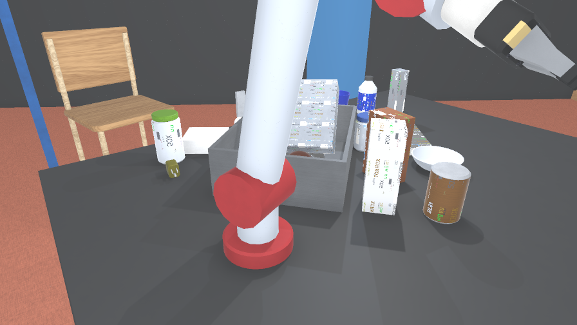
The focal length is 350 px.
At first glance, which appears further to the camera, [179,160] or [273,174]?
[179,160]

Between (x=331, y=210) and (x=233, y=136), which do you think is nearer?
(x=331, y=210)

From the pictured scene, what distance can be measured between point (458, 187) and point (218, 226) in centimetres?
47.8

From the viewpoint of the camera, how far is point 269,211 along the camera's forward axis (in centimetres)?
57.3

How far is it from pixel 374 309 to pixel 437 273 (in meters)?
0.14

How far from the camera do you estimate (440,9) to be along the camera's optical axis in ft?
1.36

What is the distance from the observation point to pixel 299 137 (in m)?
0.84

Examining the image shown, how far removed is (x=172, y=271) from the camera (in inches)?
23.71

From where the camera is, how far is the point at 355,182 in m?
0.89

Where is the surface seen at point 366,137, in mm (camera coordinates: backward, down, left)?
(-890, -64, -197)

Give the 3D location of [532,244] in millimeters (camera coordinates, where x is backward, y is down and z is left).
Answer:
(-671, 154, -462)

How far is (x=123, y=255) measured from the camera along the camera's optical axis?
64.0 centimetres

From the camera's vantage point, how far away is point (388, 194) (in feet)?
2.42

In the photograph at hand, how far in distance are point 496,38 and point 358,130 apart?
26.88 inches

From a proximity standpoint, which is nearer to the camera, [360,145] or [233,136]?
[233,136]

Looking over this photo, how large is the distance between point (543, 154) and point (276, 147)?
0.92 m

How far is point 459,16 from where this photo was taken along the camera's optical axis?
1.284ft
